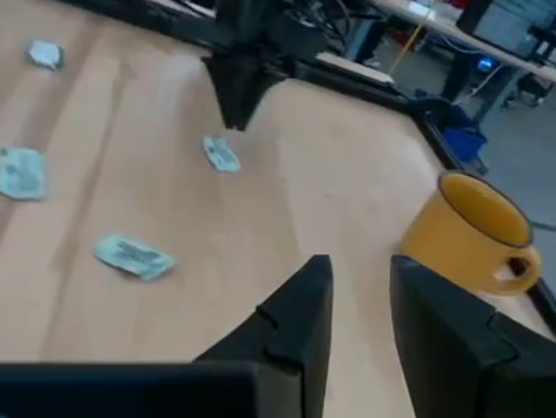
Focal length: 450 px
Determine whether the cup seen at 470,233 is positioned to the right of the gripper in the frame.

yes

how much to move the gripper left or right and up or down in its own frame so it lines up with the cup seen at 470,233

It's 0.133 metres right and 0.122 metres down in the gripper's frame.

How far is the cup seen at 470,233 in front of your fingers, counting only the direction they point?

The cup seen at 470,233 is 0.279 metres ahead.

